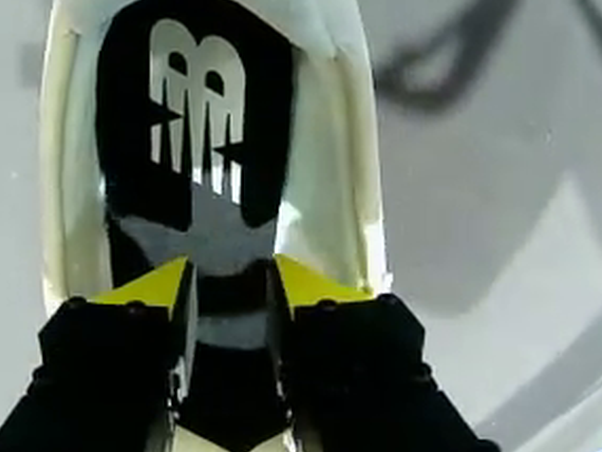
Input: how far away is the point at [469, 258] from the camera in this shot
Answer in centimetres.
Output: The range from the camera to the point at [469, 258] is 22.8 centimetres.
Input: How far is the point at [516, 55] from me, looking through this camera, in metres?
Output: The camera sees the point at [516, 55] at a depth of 0.184 metres.
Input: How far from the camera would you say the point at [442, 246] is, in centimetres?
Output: The point at [442, 246] appears at a camera distance of 22.0 centimetres.
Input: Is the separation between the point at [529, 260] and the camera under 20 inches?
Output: Yes.
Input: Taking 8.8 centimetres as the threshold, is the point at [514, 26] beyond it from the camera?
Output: Yes.
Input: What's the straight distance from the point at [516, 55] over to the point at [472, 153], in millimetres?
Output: The segment joining the point at [516, 55] and the point at [472, 153] has a length of 50 millimetres.
